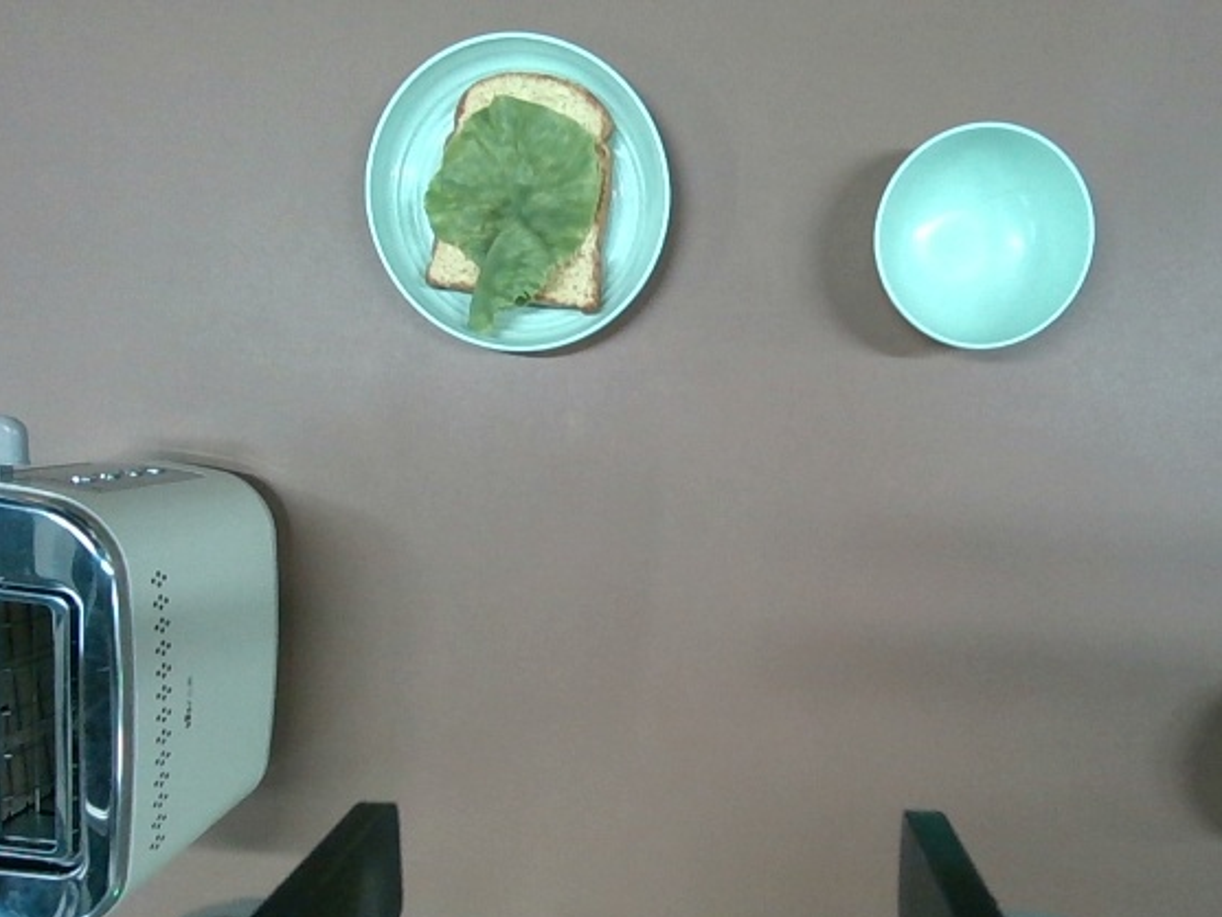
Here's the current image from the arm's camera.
- Find the true width of the bowl located at (x=983, y=229). A rough figure will do.
- 5 inches
- Please report the distance between the lens and the bowl located at (x=983, y=229). A rough figure will do.
- 22 inches
